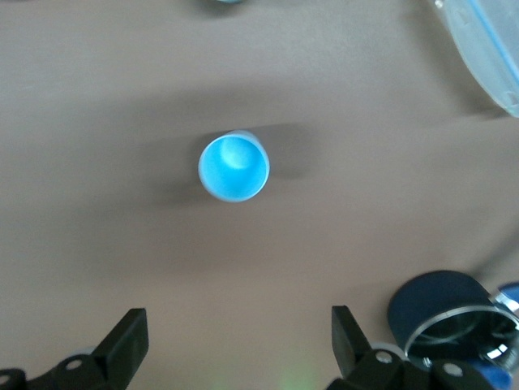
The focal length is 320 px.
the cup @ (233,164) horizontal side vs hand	left
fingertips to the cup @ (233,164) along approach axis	27.6 centimetres
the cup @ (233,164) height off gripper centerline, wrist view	7.2 centimetres up
